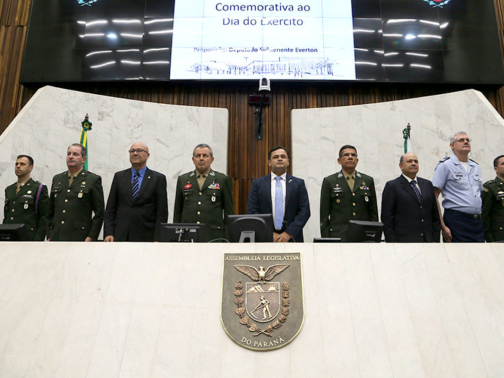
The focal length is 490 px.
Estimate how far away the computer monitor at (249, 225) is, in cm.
253.1
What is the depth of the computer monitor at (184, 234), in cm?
251.4
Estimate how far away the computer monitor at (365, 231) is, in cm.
249.6
